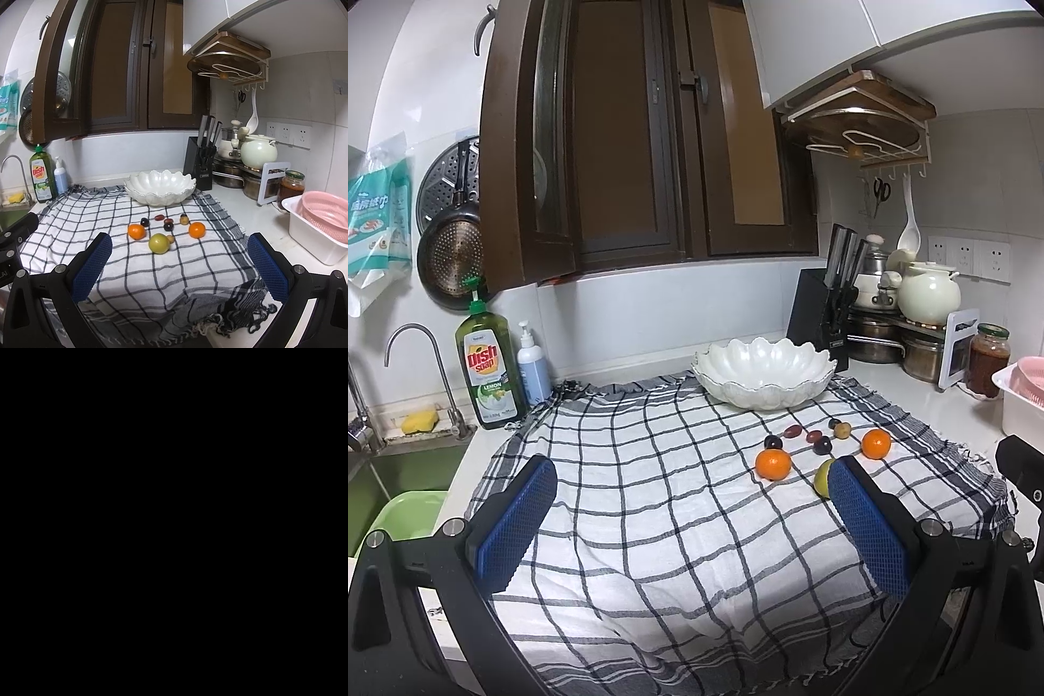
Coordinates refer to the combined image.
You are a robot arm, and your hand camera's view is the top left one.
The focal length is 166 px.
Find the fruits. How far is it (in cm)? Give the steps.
Pixel: (159, 243)
Opposite edges: (148, 241), (170, 245)
Span in the image = √((170 - 148)² + (245 - 241)²) = 22 px
True span ≈ 5.0 cm
Distance = focal length · true span / span in the image = 166 · 5.0 / 22 = 37.7 cm
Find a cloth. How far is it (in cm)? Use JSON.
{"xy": [113, 214], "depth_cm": 52.3}
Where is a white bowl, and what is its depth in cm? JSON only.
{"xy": [160, 184], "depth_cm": 74.8}
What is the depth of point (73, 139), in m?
0.63
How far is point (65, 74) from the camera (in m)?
0.48
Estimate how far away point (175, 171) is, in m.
0.85
